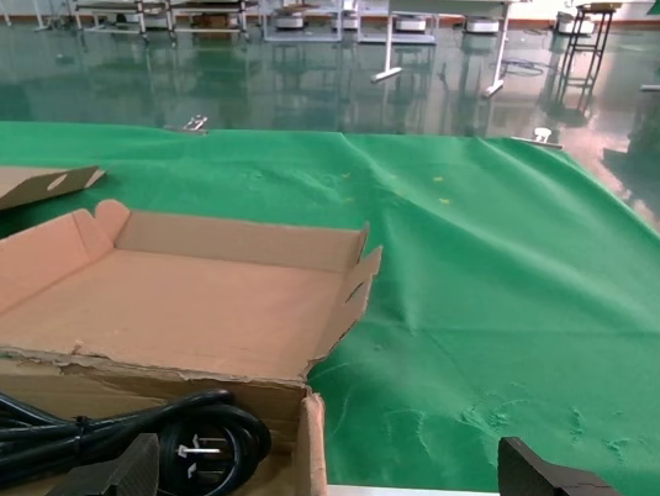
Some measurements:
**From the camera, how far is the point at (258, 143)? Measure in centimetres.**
67.2

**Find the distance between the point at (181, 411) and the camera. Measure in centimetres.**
24.2

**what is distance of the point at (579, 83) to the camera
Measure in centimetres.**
336.0

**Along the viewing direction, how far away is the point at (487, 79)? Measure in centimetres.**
341.4

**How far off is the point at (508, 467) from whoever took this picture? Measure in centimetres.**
13.9

